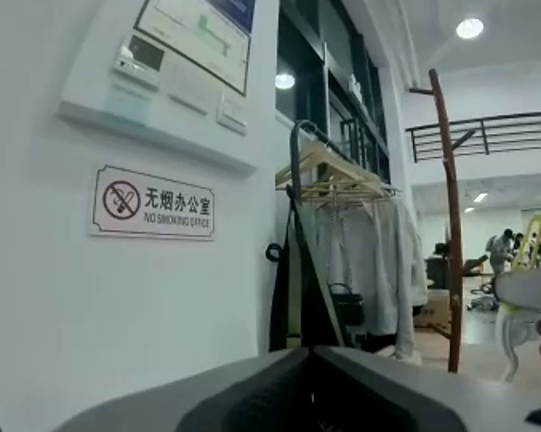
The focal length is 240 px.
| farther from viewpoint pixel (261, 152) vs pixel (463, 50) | Pixel (463, 50). |
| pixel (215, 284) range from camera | 51.2 centimeters. |
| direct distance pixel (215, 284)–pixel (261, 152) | 35.5 centimeters. |
